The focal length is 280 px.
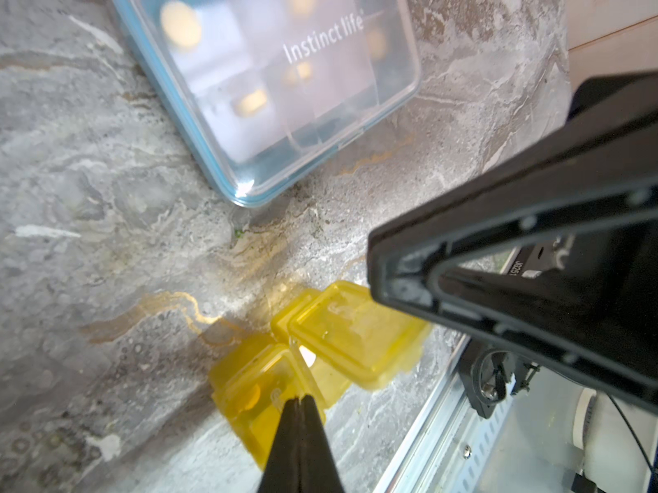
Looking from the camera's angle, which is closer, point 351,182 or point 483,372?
point 351,182

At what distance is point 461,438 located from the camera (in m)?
0.240

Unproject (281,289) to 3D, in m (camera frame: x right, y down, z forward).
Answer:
(-0.021, 0.018, 0.118)

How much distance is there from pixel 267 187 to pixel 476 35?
207 mm

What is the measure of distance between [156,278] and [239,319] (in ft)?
0.113

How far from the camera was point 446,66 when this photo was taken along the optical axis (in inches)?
7.35

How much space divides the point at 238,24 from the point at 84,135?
0.175 ft

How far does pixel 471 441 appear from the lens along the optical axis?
9.91 inches

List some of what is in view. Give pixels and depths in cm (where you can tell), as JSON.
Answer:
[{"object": "small amber pillbox", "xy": [357, 337]}, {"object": "blue-grey pillbox", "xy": [283, 84], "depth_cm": 8.9}]

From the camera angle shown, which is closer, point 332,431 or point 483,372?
point 332,431

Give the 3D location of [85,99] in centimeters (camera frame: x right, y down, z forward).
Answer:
(-6.9, -3.9, 7.2)

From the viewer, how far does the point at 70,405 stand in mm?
73

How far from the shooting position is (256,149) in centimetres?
8.5

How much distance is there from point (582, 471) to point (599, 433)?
0.589 feet

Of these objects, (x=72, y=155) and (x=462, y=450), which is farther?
(x=462, y=450)

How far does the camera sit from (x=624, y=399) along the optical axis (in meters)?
0.072

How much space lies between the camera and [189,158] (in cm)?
9.1

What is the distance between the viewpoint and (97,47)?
73mm
